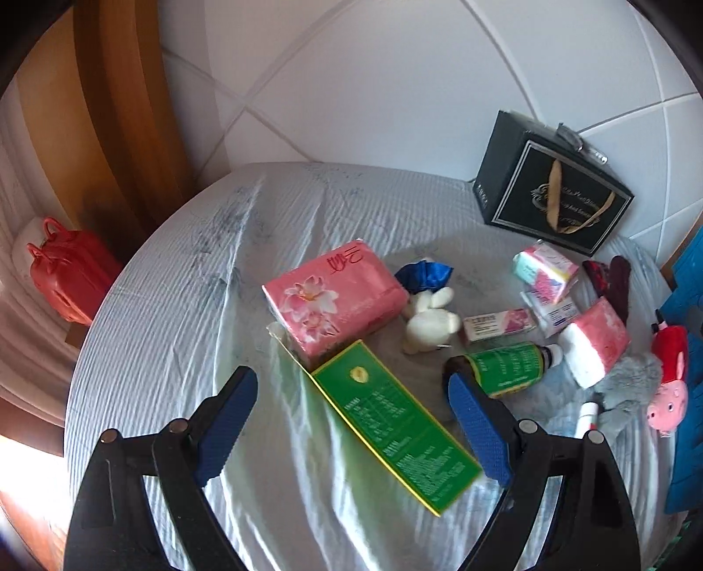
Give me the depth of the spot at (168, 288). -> 31.3 centimetres.
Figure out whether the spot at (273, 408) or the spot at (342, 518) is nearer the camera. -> The spot at (342, 518).
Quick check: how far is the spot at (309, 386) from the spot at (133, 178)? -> 52.9 centimetres.
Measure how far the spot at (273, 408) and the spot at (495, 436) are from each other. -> 21.7 centimetres.
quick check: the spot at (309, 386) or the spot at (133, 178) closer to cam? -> The spot at (309, 386).
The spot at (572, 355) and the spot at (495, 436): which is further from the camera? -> The spot at (572, 355).
